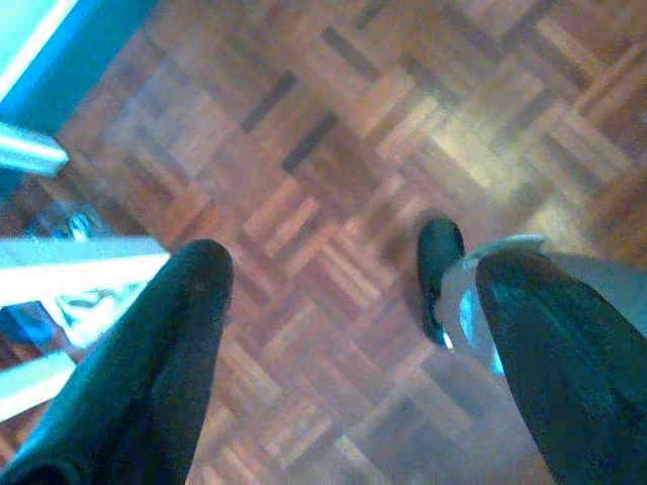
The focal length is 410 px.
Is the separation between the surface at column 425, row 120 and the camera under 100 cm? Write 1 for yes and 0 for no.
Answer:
1
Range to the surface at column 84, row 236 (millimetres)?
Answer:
The depth is 703 mm.
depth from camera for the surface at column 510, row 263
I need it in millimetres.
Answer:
Depth: 92 mm.
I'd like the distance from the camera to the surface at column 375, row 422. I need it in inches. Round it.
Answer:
Depth: 26 in.
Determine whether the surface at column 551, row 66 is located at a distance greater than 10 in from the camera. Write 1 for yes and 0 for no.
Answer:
1
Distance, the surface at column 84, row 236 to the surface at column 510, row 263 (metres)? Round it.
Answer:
Around 0.76 m.
